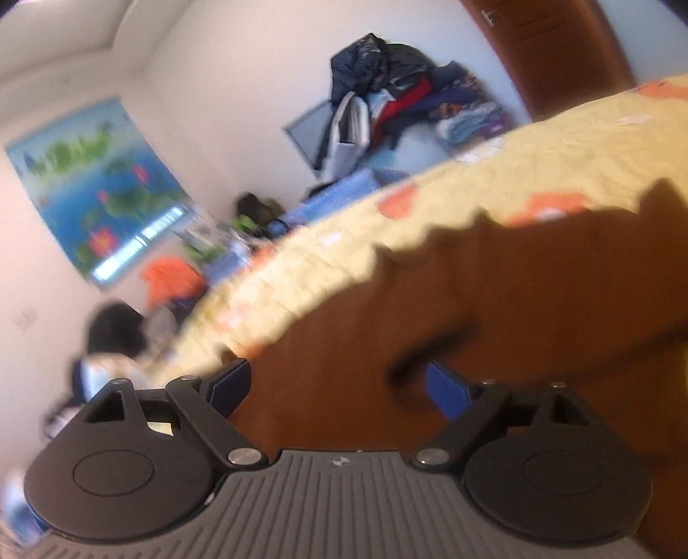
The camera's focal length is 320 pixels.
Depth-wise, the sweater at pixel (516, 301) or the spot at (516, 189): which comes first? the sweater at pixel (516, 301)
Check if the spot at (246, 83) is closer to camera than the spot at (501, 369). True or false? false
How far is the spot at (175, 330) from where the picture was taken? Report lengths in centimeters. 89.1 cm
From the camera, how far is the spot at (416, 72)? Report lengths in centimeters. 147.8 cm
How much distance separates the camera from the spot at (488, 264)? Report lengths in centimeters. 27.0 cm
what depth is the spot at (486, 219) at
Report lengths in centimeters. 31.6 cm
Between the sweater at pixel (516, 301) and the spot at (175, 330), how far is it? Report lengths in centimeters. 93.9 cm
